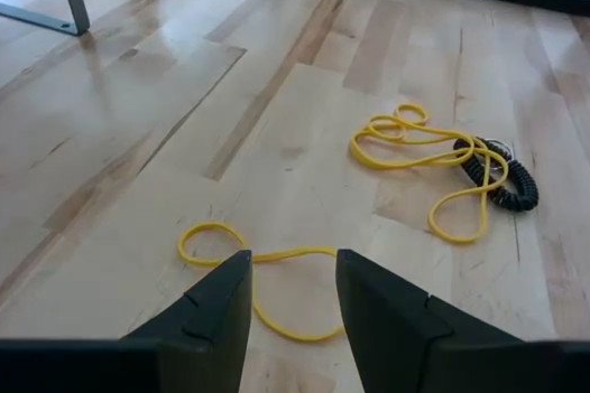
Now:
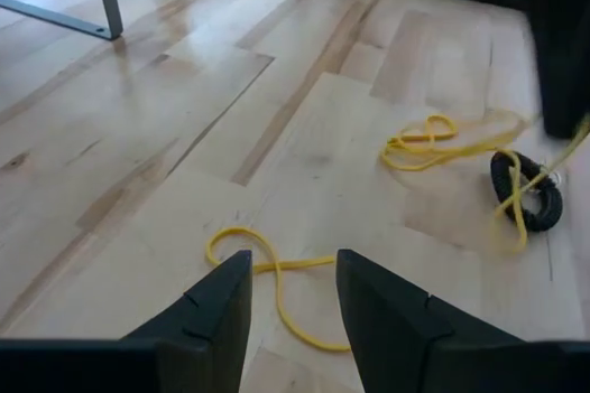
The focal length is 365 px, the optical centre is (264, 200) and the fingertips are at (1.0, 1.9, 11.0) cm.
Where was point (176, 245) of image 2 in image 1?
[148, 243]
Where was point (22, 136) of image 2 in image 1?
out of view
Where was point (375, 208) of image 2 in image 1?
[347, 199]
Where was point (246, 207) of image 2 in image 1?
[219, 202]
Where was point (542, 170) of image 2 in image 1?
[511, 156]
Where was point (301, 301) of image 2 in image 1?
[272, 293]
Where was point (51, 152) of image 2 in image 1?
[16, 153]
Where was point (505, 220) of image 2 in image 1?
[475, 205]
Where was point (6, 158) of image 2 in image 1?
out of view
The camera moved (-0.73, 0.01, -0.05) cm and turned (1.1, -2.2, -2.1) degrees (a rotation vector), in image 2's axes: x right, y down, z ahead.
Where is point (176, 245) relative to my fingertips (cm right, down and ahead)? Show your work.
Same point in image 1: (148, 243)
Lens distortion: small
Corrected for the turn = (148, 243) rotated by (-1.1, 2.2, 2.1) degrees = (161, 246)
Shift in x = 161 - 176 = -15 px
Pixels from centre = 161 - 264 = -103 px
Depth = (focal length · move right - pixels from centre · move ahead) / shift = (365 · (-0.73) - (-103) · (-0.05)) / (-15) = (-266.45 - 5.15) / (-15) = -271.6 / (-15) = 18.1 cm
Right of the camera = (x - centre x) · depth / focal length = (176 - 264) · 18.1 / 365 = -4.4 cm
Down from the camera = (y - centre y) · depth / focal length = (245 - 200) · 18.1 / 365 = 2.2 cm
Offset = (right, down, depth) - fingertips = (-4.4, 2.2, 18.1) - (1.0, 1.9, 11.0) = (-5.4, 0.3, 7.1) cm
If I closed now, would that point be between the fingertips? no
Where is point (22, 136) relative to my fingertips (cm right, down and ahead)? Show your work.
Same point in image 1: out of view, so can't triangulate
Depth ≈ 22.9 cm
Right of the camera = (x - centre x) · depth / focal length = (22 - 264) · 22.9 / 365 = -15.2 cm
Down from the camera = (y - centre y) · depth / focal length = (136 - 200) · 22.9 / 365 = -4.0 cm
Offset = (right, down, depth) - fingertips = (-15.2, -4.0, 22.9) - (1.0, 1.9, 11.0) = (-16.2, -5.9, 11.9) cm
If I closed now, would that point be between the fingertips? no
